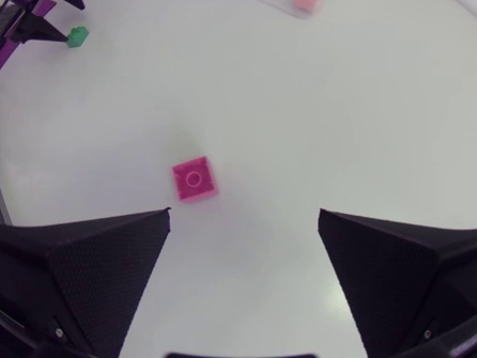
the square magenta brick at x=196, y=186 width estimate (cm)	3
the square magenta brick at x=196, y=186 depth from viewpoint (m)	0.20
